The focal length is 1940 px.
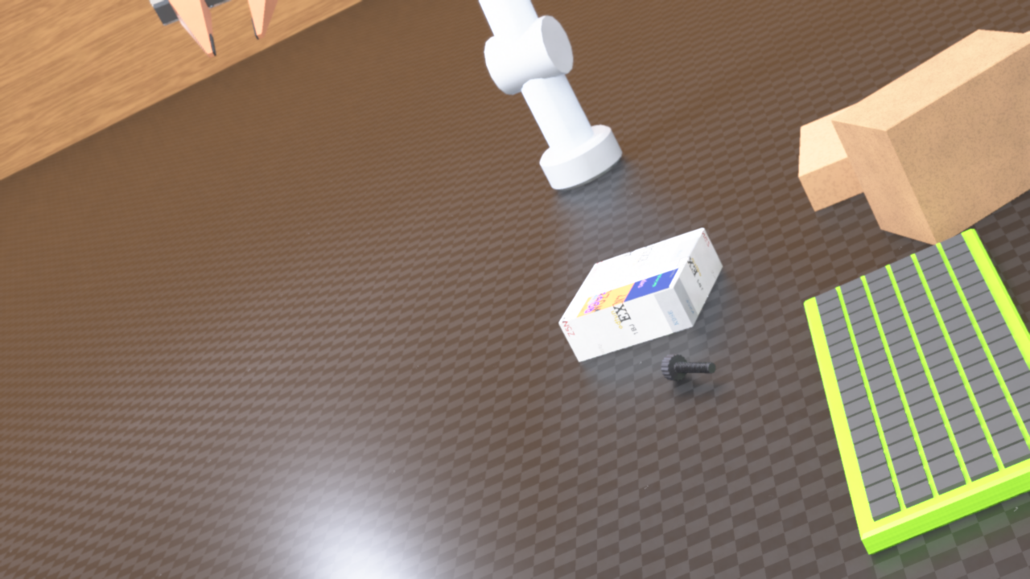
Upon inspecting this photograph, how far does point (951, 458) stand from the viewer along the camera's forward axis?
1.083m

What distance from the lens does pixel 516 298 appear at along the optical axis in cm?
175.4

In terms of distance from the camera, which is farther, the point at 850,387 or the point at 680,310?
the point at 680,310

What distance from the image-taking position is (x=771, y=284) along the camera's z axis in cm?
149.3

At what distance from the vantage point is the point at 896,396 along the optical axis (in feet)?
3.884

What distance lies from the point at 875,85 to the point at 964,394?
0.719m

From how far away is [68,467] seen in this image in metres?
1.948

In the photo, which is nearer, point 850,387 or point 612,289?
point 850,387

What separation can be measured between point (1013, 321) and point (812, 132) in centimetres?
48.5

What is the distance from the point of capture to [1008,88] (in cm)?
139.8

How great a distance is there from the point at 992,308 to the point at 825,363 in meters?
0.117

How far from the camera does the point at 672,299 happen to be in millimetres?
1484

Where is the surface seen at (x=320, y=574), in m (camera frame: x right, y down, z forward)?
(-0.140, 0.206, 1.404)

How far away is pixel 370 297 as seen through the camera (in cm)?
198.1

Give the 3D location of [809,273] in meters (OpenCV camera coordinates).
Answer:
(0.223, -0.013, 1.477)

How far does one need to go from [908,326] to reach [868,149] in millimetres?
195

